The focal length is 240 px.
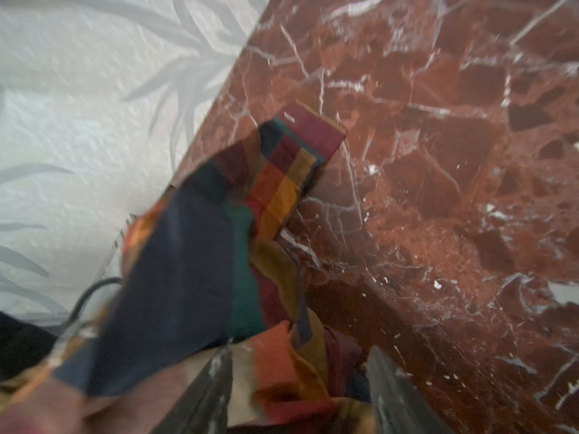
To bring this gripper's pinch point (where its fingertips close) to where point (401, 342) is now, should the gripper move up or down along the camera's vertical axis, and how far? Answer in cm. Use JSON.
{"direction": "down", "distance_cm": 5.2}

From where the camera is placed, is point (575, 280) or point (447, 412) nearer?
point (575, 280)

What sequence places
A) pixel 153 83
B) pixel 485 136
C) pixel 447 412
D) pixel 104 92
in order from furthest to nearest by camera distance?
pixel 153 83, pixel 104 92, pixel 485 136, pixel 447 412

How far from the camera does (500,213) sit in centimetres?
19.1

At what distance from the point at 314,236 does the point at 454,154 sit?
0.158 m

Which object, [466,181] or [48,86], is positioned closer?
[466,181]

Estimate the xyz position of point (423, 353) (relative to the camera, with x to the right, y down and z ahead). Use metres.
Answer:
(0.112, 0.106, 0.199)

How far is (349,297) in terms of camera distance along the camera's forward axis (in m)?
0.244

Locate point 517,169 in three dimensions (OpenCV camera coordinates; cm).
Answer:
(18.4, -3.5, 19.1)

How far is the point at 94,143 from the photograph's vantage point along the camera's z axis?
487mm

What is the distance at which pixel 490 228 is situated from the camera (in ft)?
0.630

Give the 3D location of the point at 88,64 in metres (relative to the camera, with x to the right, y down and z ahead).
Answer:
(-0.340, -0.242, 0.429)

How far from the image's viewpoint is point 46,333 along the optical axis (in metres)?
0.182

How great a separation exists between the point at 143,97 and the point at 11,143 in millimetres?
216

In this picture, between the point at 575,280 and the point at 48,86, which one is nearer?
the point at 575,280

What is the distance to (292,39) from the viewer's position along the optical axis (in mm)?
396

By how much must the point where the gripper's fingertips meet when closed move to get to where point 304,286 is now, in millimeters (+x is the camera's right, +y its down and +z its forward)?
(15, 24, 183)

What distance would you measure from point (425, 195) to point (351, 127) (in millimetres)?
117

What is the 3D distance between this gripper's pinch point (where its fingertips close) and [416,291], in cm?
16.2

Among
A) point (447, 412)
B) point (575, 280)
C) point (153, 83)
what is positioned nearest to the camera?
point (575, 280)

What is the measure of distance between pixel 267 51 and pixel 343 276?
1.256ft

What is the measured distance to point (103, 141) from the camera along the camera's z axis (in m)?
0.494

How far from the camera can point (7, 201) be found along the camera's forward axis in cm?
45.6

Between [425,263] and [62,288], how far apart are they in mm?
759

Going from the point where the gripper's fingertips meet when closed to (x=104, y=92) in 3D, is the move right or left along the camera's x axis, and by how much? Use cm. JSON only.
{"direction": "left", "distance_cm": 33.7}

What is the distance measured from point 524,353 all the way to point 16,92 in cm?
69.1

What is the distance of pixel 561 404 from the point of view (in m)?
0.150
